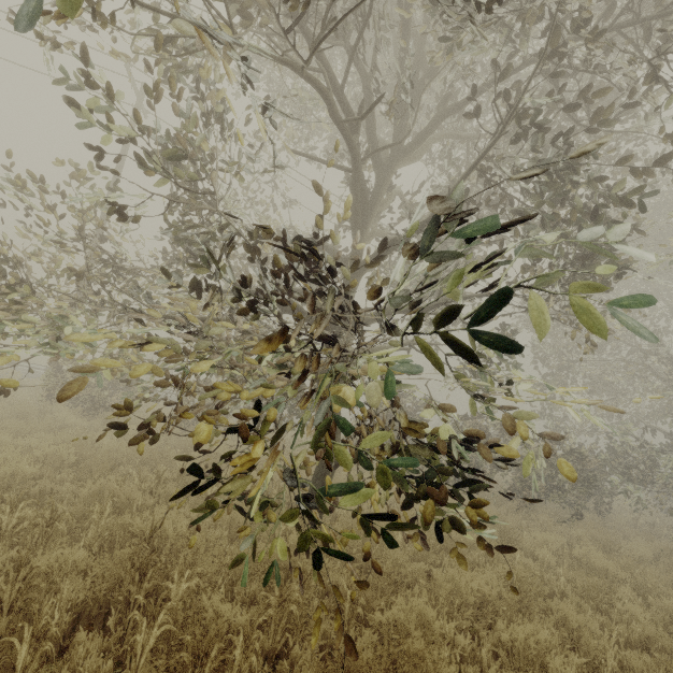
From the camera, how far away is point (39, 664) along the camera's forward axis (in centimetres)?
288

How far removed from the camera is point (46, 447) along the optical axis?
6501 millimetres

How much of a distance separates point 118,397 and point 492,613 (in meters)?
14.2

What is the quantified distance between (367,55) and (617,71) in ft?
23.2

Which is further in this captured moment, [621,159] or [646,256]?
[621,159]

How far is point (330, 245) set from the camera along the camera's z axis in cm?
826

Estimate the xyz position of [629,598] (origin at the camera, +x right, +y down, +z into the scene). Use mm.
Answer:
(5336, 4764, 6247)

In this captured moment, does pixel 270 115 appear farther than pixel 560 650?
No

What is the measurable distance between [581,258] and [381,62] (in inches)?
344

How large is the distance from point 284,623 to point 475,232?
4080mm

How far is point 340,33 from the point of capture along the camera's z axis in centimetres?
640

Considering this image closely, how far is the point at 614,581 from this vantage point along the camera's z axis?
280 inches

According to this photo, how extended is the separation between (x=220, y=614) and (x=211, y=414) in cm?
259

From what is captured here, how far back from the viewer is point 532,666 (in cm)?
421

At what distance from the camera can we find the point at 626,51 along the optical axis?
3931 mm

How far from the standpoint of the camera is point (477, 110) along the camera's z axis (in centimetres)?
475

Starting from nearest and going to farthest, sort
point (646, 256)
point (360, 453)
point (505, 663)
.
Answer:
point (646, 256)
point (360, 453)
point (505, 663)

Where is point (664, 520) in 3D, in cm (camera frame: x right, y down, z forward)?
(1413, 792, 1478)

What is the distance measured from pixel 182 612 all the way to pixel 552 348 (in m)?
16.5

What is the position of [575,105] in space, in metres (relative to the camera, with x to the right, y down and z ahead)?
(3.02, -2.91, 4.37)

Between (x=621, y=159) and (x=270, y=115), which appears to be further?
(x=621, y=159)

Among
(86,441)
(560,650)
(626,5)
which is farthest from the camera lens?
(86,441)

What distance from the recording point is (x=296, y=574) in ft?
9.59
